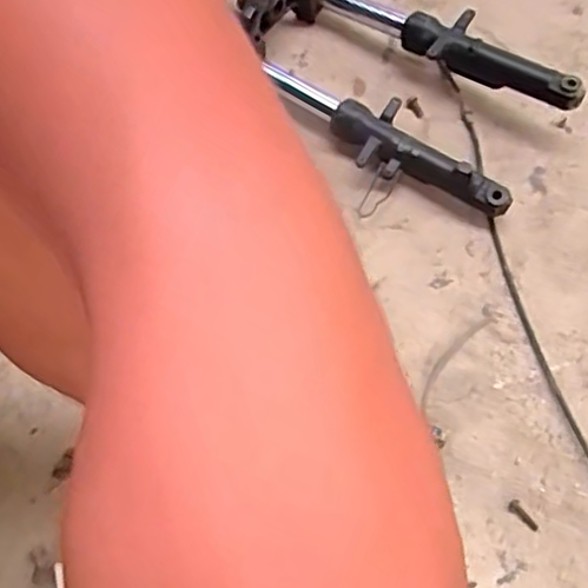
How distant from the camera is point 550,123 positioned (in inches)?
33.45

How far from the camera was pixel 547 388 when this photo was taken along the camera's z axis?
0.713 m

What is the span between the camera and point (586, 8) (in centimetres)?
93.3

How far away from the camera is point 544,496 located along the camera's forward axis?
663mm

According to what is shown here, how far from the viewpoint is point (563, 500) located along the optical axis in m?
0.662

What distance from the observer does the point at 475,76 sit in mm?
828

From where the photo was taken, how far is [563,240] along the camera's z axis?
78.6 cm

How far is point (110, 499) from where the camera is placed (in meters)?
0.115

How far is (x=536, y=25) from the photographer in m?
0.913

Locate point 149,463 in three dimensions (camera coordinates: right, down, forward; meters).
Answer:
(-0.023, 0.028, 0.115)

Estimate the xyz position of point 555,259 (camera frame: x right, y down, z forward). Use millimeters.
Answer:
(290, -34, 776)
